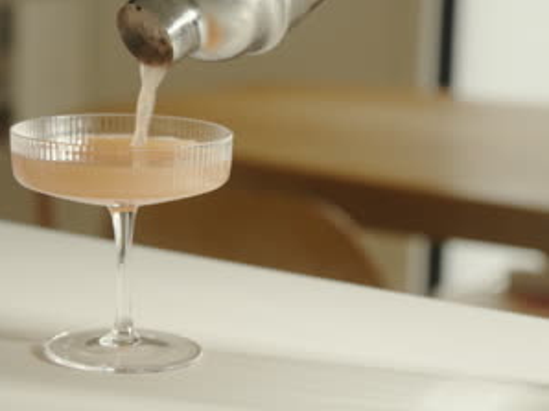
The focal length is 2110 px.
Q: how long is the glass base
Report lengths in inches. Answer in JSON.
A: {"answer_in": 3.2}
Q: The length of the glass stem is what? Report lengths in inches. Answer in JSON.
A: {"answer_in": 2.8}
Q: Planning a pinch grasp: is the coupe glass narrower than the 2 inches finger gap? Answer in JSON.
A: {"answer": false}
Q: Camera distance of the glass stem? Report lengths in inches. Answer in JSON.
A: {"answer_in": 43.3}
